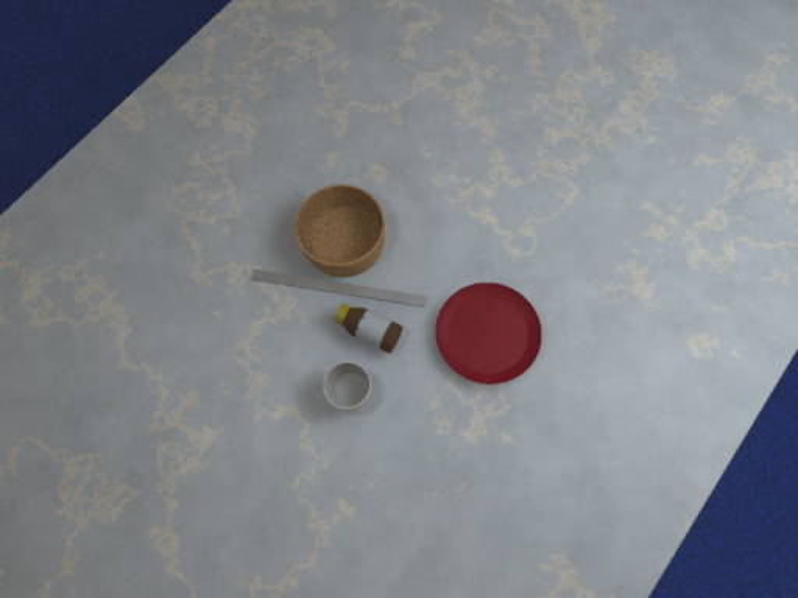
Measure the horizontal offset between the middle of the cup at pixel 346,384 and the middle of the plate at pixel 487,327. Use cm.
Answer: 20.9 centimeters.
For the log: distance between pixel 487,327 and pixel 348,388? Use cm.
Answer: 21.4 centimeters.
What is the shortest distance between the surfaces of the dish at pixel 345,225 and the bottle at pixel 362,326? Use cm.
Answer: 4.6 centimeters.
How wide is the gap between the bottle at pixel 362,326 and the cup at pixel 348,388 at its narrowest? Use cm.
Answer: 3.9 centimeters.
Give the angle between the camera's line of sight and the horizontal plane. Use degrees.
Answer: 71°.
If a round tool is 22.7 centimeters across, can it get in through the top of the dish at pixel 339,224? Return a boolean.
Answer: False
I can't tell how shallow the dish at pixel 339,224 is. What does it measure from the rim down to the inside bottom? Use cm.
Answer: 5.5 centimeters.
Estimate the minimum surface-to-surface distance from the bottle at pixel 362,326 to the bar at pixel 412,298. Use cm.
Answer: 2.3 centimeters.
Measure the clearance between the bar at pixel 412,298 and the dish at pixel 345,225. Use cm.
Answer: 0.8 centimeters.
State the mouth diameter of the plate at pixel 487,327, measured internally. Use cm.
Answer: 14.7 centimeters.
